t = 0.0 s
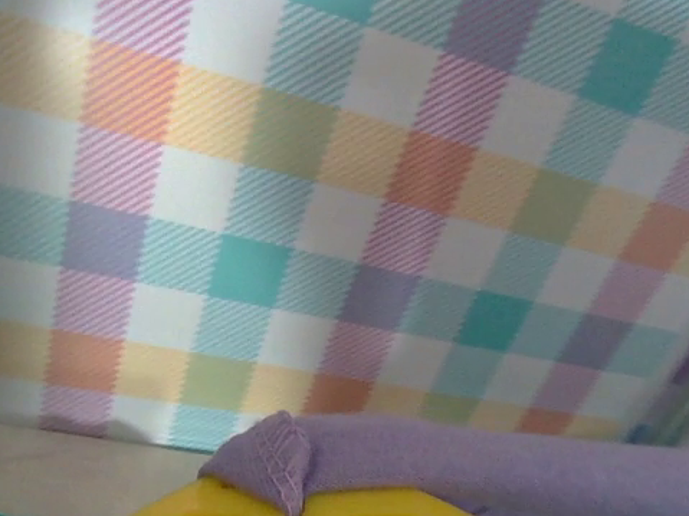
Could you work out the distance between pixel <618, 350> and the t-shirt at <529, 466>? 88.9 cm.
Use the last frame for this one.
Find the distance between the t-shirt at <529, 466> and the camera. 8.4 cm.
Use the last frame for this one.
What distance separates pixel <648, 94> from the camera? 69.6 cm.
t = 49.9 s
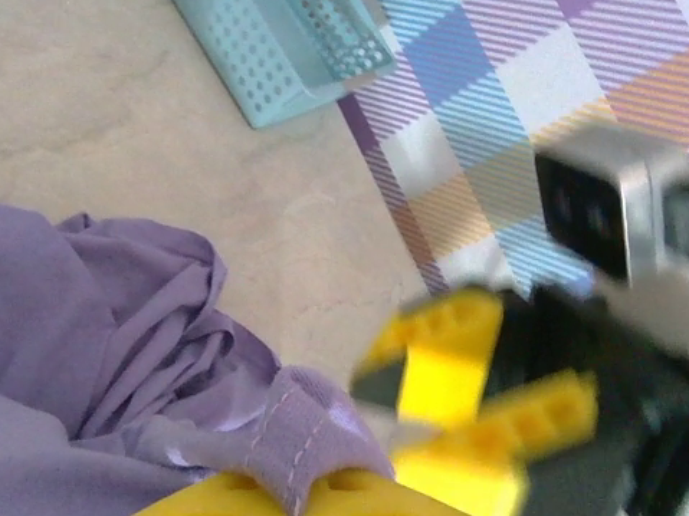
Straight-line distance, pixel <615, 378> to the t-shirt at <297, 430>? 12.7 cm.
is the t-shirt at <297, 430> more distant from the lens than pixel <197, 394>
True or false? False.
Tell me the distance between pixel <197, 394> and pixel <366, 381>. 19.8 cm.
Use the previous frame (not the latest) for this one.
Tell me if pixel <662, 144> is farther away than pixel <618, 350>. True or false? False.
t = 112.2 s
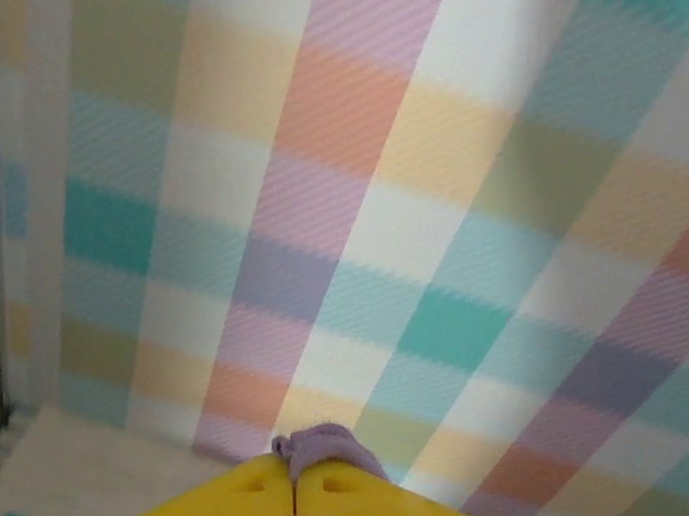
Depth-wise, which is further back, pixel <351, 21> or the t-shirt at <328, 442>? Pixel <351, 21>.
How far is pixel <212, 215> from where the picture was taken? 50.8 cm.
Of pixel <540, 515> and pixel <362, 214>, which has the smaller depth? Pixel <362, 214>.
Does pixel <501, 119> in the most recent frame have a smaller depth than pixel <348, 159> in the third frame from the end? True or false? True.
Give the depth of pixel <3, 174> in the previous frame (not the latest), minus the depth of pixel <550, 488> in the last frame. -32.8 cm.
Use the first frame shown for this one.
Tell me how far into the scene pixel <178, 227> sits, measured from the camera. 64.2 cm.
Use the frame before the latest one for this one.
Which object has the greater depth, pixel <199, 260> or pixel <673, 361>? Pixel <199, 260>.
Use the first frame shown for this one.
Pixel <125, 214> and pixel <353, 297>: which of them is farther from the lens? Pixel <353, 297>.
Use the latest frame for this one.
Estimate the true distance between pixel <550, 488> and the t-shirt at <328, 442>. 69.6 cm.
